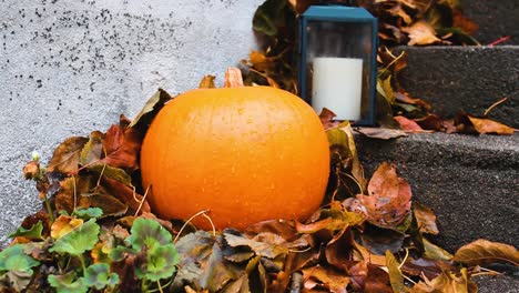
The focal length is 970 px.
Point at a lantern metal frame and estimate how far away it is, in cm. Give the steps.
Position in the image: (341, 19)
Endpoints: (323, 6), (370, 124)
Apparent size = sqrt((370 - 323)^2 + (124 - 6)^2) = 127 px
True size: about 21.6 cm
Distance from the camera = focal length * true size / apparent size = 970 * 21.6 / 127 = 165.0 cm
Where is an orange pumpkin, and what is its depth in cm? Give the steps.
Position in the image: (236, 158)
Endpoints: (141, 160), (327, 153)
Apparent size = sqrt((327 - 141)^2 + (160 - 153)^2) = 186 px
True size: about 27.3 cm
Distance from the camera = focal length * true size / apparent size = 970 * 27.3 / 186 = 142.4 cm
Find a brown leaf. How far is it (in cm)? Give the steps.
Position in the image: (331, 222)
Endpoints: (296, 229), (360, 216)
Apparent size = sqrt((360 - 296)^2 + (229 - 216)^2) = 65 px
True size: about 9.6 cm
Distance from the camera = focal length * true size / apparent size = 970 * 9.6 / 65 = 143.3 cm
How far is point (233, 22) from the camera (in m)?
1.72
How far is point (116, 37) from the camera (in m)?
1.54
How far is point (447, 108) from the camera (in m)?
1.76
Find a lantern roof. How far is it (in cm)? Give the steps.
Position in the image: (337, 13)
Endpoints: (304, 12), (374, 18)
Apparent size = sqrt((374 - 304)^2 + (18 - 12)^2) = 70 px
True size: about 11.8 cm
Distance from the camera = focal length * true size / apparent size = 970 * 11.8 / 70 = 163.5 cm
